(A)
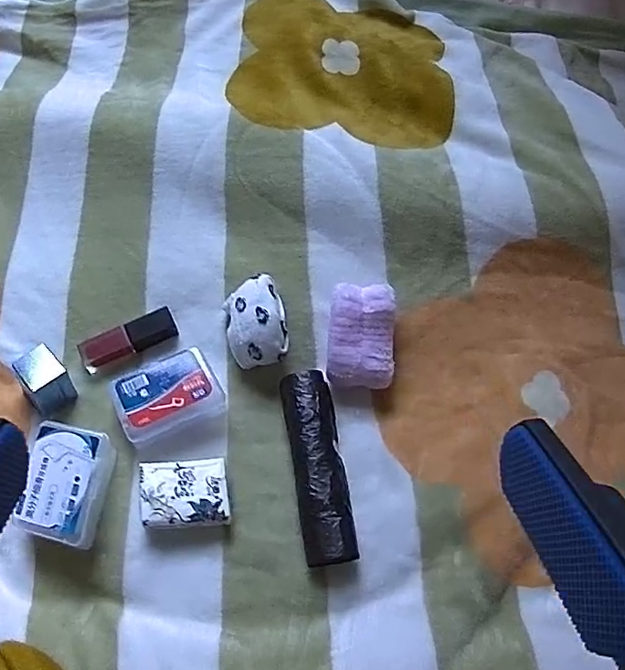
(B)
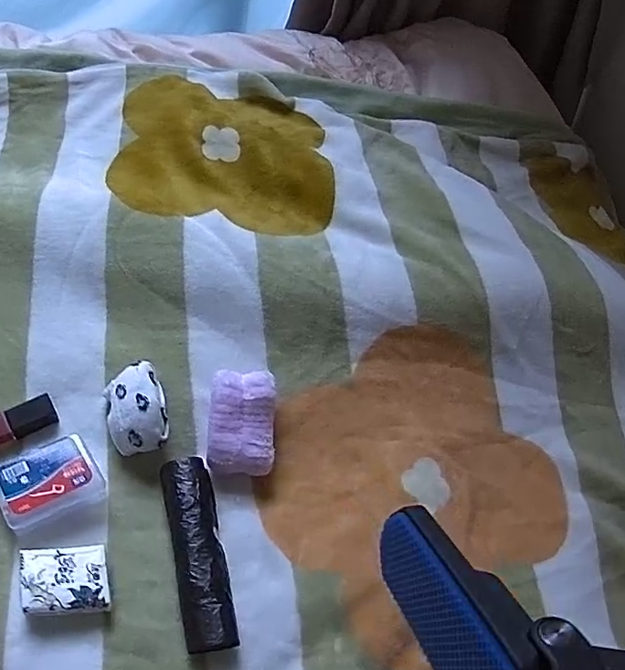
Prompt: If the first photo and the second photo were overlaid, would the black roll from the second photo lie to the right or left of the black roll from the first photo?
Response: left

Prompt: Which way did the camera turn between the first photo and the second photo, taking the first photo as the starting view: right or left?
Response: right

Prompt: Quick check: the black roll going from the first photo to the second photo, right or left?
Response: left

